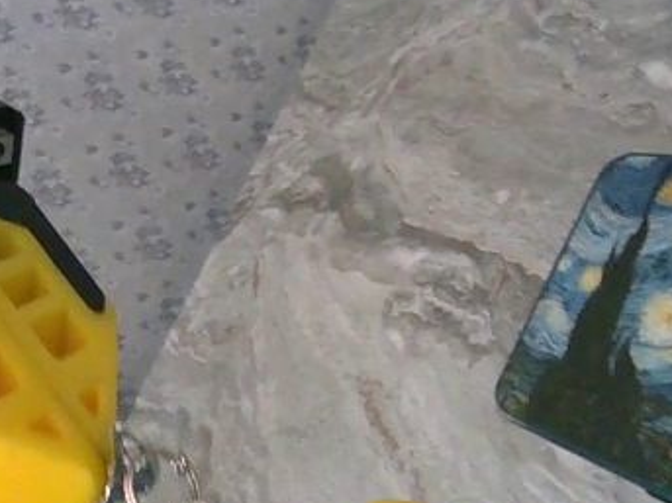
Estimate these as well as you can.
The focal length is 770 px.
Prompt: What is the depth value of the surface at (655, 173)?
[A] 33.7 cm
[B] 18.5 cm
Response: A

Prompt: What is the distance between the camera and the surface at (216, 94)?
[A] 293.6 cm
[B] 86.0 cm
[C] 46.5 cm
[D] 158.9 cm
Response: B

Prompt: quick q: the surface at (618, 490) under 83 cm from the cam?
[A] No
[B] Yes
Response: B

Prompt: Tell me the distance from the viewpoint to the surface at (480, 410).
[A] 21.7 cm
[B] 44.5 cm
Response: B

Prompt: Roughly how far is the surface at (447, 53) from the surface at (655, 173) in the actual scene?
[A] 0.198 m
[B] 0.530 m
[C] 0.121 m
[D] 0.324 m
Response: D

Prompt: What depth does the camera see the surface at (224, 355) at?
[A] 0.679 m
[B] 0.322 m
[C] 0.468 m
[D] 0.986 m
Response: A

